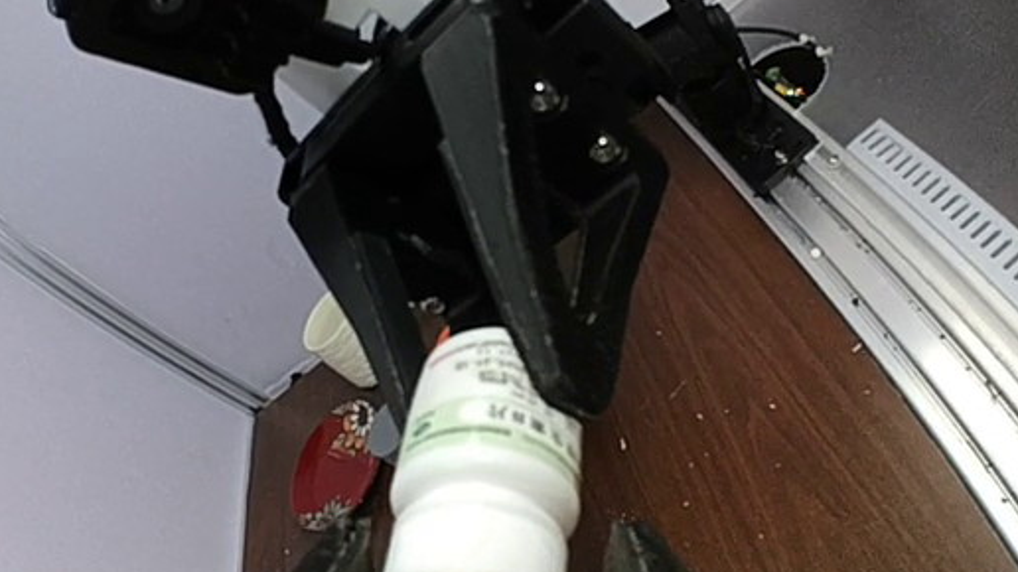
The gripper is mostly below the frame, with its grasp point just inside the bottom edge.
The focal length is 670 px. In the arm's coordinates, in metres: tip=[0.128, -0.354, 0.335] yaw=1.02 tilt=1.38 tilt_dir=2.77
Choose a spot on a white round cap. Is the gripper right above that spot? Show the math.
White round cap: at (476, 569)
Spot straight below the gripper: (491, 553)
Offset right in the image ≈ 0.010 m, after correcting for the viewing angle (in raw pixels, the point is left of the landing spot)
Offset up in the image ≈ -0.009 m
Image right, in the arm's axes = (cos(yaw), sin(yaw)) = (cos(1.02), sin(1.02)) = (0.523, 0.852)
Image up, in the arm's axes = (-sin(yaw), cos(yaw)) = (-0.852, 0.523)
Move = offset right × image right + offset up × image up = 0.010 × (0.523, 0.852) + (-0.009) × (-0.852, 0.523) = (0.013, 0.004) m
Goal = tip + move = (0.128, -0.354) + (0.013, 0.004) = (0.141, -0.350) m
Distance to move = √(0.013² + 0.004²) = 0.014 m
Lined up (within 0.02 m)? 0.014 < 0.02, so yes
